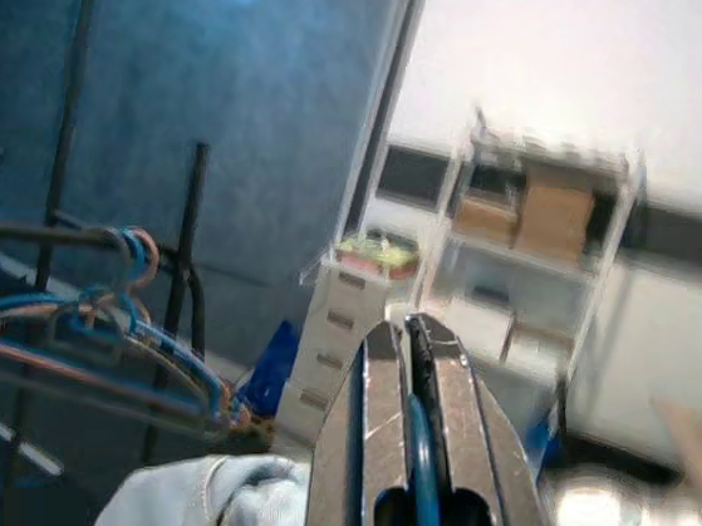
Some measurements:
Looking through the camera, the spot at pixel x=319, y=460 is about 2.9 in away.
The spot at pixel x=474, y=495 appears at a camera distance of 2.6 in.
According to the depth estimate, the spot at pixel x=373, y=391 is 3.1 in from the camera.
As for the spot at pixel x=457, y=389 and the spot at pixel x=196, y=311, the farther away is the spot at pixel x=196, y=311.
